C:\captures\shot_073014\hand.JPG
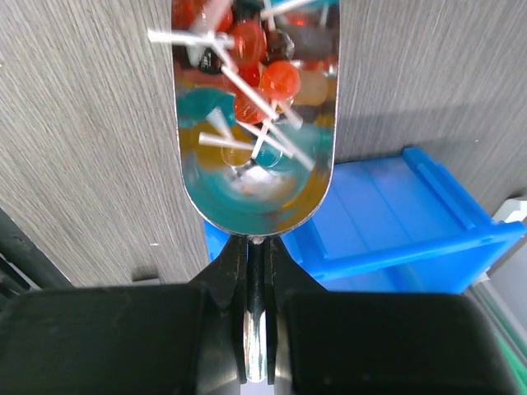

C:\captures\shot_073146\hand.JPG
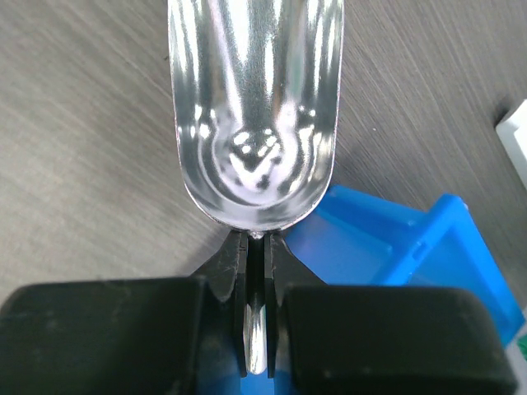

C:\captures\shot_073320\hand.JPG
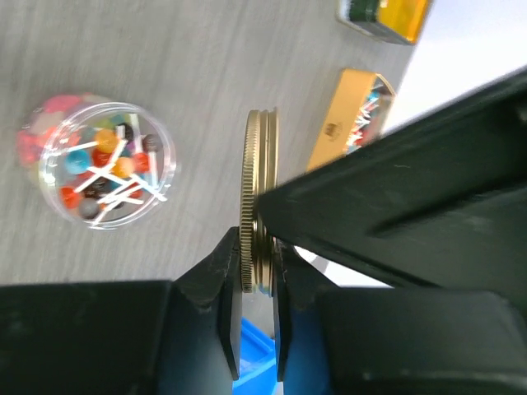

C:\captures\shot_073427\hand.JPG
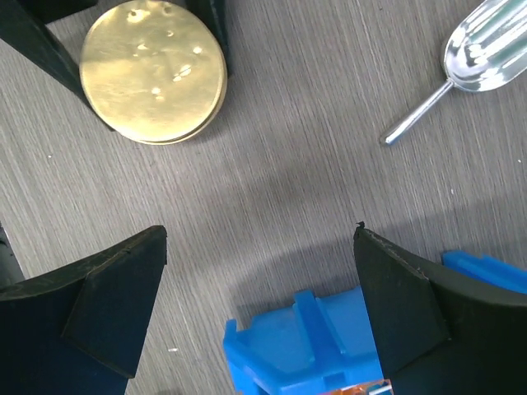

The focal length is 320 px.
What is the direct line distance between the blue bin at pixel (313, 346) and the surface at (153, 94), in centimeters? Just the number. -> 18
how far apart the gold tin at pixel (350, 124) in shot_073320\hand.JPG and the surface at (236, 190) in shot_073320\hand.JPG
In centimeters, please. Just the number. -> 19
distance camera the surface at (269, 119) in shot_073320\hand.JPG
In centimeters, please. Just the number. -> 13
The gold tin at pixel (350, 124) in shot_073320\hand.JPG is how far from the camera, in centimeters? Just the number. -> 46
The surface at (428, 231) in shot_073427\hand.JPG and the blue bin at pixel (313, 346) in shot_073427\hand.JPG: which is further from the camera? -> surface at (428, 231) in shot_073427\hand.JPG
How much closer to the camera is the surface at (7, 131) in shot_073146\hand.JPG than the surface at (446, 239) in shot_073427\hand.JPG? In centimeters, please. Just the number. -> 11
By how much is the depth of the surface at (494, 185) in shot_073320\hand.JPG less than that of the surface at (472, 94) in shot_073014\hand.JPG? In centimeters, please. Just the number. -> 20
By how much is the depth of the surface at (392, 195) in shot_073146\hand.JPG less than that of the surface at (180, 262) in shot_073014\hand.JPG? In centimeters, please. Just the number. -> 5
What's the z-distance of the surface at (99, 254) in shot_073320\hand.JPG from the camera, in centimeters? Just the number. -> 28
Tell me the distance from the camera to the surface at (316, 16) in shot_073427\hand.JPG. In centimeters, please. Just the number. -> 25
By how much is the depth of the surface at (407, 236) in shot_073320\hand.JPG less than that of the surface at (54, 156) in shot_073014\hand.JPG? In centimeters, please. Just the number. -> 14
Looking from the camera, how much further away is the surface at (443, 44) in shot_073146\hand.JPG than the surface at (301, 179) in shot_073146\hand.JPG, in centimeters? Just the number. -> 15
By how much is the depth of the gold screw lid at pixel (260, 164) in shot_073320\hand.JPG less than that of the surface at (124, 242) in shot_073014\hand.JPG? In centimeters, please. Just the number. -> 19
